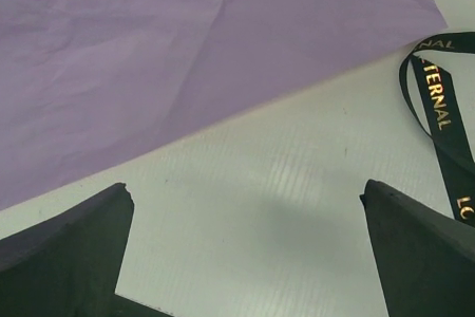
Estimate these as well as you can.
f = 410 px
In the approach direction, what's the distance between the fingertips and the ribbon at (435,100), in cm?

14.6 cm ahead.

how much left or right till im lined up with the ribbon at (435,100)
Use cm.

I'd say 14.4 cm to the right.

